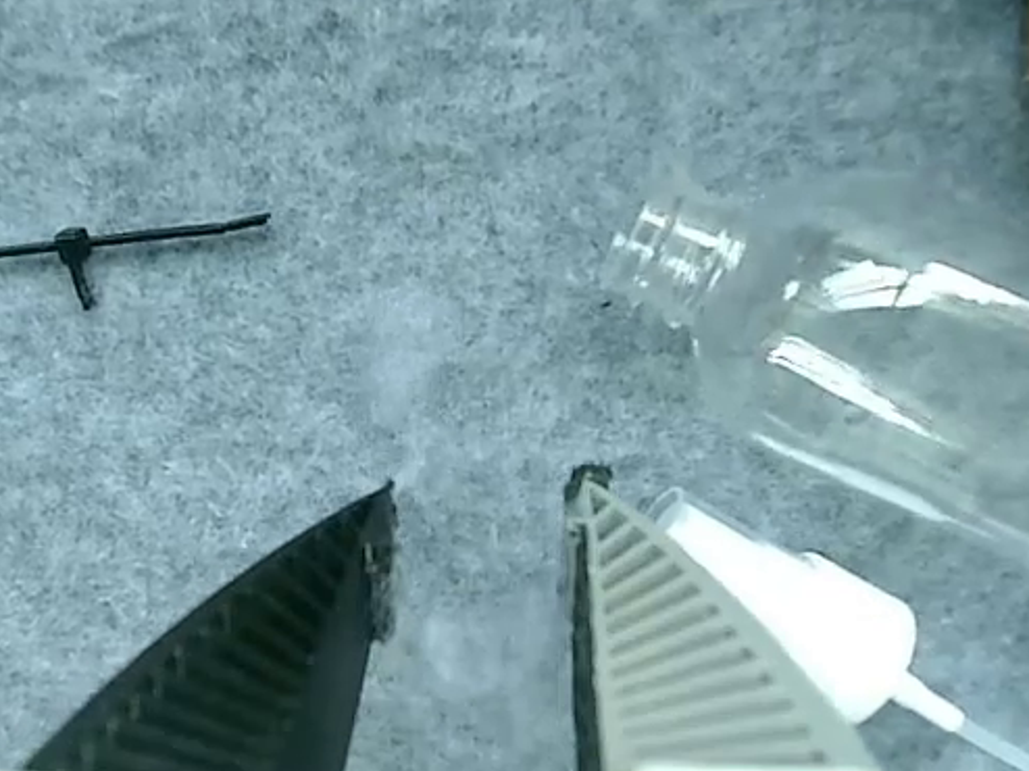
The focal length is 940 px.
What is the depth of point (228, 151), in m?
0.15
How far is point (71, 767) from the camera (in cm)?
8.2
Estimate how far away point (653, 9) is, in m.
0.14
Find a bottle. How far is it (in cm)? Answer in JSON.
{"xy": [892, 371], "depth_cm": 14.9}
